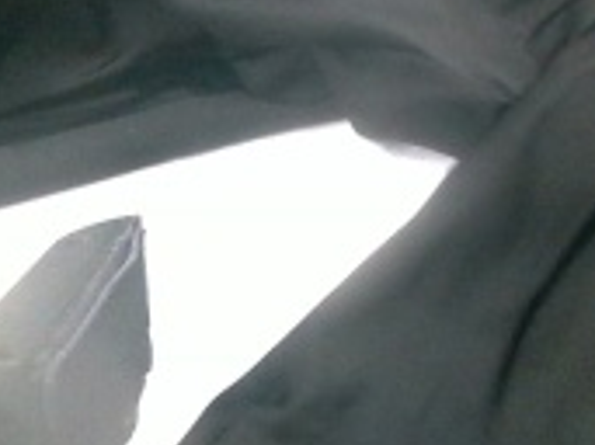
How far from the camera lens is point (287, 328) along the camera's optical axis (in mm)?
162

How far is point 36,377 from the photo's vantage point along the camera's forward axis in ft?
0.216

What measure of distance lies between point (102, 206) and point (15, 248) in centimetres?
2.2

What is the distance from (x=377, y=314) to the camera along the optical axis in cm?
15.0

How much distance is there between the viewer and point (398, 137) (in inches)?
7.51

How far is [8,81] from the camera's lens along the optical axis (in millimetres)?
194

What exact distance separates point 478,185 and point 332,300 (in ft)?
0.125

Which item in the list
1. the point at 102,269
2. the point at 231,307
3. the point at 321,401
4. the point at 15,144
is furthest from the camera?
the point at 15,144

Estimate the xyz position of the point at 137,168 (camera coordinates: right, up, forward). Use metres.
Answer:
(-0.040, 0.014, 0.193)

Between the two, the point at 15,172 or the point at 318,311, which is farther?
the point at 15,172

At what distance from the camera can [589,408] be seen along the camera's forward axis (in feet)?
0.479

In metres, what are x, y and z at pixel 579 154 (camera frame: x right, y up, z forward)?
(0.061, 0.015, 0.160)

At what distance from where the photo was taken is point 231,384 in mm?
149

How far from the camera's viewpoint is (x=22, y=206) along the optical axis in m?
0.189

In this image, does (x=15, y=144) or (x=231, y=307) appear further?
(x=15, y=144)

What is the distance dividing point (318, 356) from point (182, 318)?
3.4 cm

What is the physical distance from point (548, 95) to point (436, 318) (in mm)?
57

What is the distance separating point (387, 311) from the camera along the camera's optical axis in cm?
15.0

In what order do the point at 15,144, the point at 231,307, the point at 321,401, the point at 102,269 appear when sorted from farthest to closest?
the point at 15,144
the point at 231,307
the point at 321,401
the point at 102,269

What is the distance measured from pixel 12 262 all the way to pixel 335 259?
0.249ft

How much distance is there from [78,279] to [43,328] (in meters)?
0.012

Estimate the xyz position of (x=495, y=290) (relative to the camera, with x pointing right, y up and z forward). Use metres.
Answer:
(0.040, -0.014, 0.152)

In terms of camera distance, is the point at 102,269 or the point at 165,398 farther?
the point at 165,398
